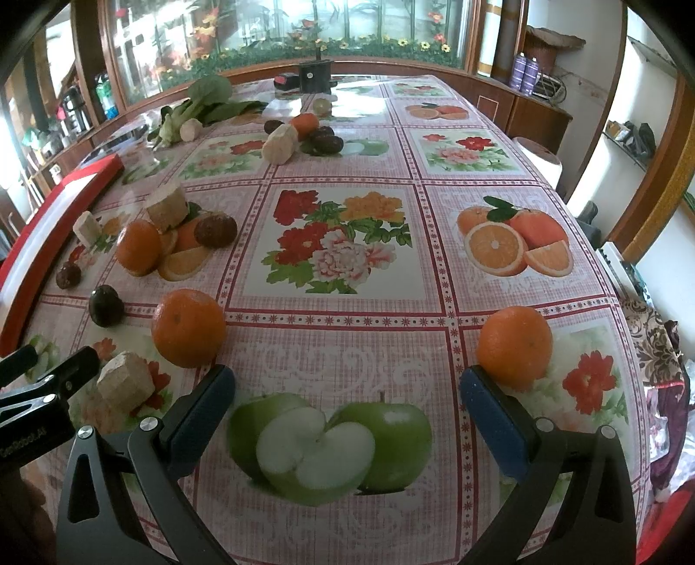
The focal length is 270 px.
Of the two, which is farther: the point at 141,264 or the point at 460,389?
the point at 141,264

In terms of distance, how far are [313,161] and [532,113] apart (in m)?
1.321

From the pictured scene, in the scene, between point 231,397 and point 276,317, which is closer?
point 231,397

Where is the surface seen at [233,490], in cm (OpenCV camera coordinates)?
(-4.6, 8.2, 8.0)

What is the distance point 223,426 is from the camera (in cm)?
9.7

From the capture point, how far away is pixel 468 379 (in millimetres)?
97

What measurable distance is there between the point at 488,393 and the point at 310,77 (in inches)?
19.01

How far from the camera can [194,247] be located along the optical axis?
157 mm

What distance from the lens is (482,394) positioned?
0.084 m

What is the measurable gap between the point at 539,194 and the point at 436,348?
171 millimetres

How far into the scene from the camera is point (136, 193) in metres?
0.203

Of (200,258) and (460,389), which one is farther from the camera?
(200,258)

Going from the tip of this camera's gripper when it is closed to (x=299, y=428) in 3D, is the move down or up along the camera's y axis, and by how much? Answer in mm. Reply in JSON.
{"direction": "down", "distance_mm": 20}

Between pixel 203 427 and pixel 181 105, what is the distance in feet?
1.438

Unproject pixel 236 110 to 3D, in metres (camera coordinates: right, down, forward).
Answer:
(-0.161, -0.265, 0.306)

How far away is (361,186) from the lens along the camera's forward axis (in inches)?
7.43

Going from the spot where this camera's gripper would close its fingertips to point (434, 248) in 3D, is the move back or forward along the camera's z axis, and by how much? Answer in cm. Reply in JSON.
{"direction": "forward", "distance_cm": 2.0}

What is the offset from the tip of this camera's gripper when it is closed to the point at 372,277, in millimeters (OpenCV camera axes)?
(13, -43, 12)

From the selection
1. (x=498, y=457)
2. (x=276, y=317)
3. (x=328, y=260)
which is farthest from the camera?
(x=328, y=260)

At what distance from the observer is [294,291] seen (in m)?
0.136

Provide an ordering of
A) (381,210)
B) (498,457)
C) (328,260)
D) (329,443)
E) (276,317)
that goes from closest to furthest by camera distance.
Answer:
(498,457) < (329,443) < (276,317) < (328,260) < (381,210)

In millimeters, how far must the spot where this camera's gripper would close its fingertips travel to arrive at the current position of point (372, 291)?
38

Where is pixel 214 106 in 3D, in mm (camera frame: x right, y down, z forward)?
(-209, -294, 316)

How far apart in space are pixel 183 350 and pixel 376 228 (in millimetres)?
127

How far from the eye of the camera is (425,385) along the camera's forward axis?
0.107m

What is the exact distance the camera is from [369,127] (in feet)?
0.851
